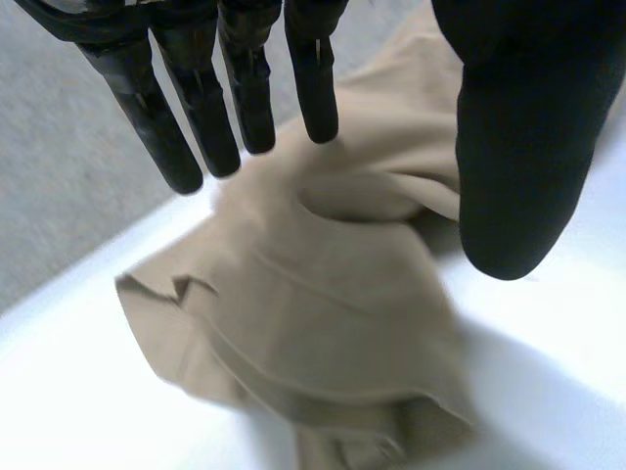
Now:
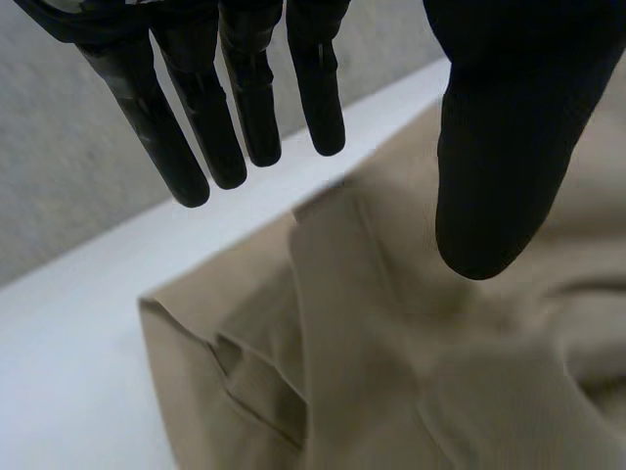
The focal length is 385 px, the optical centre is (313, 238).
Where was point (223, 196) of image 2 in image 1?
[206, 196]
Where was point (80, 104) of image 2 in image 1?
[73, 132]
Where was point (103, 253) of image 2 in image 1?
[107, 259]
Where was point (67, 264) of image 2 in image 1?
[77, 273]
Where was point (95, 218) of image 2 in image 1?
[97, 231]
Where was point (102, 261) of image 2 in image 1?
[107, 266]
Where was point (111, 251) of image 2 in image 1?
[114, 256]
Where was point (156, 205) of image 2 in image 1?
[149, 213]
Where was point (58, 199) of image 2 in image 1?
[63, 217]
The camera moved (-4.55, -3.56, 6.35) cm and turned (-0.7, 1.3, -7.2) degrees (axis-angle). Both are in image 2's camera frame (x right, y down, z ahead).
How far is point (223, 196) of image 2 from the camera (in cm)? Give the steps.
In image 1: (206, 196)
Lens distortion: small
With the camera's turn undone = (206, 196) rotated by (0.7, -1.3, 7.2) degrees = (203, 177)
Disparity in x = 203 − 223 = -20 px
Pixels from centre = 203 − 313 = -110 px
Depth = (focal length × move right − pixels from centre × move ahead) ÷ disparity = (385 × (-4.55) − (-110) × 6.35) ÷ (-20) = (-1751.75 − (-698.5)) ÷ (-20) = -1053.25 ÷ (-20) = 52.7 cm
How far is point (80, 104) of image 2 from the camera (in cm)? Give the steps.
In image 1: (73, 132)
Lens distortion: small
With the camera's turn undone = (73, 132) rotated by (0.7, -1.3, 7.2) degrees = (76, 95)
Disparity in y = 95 − 104 = -9 px, too small to triangulate
Estimated depth ≈ 49.4 cm
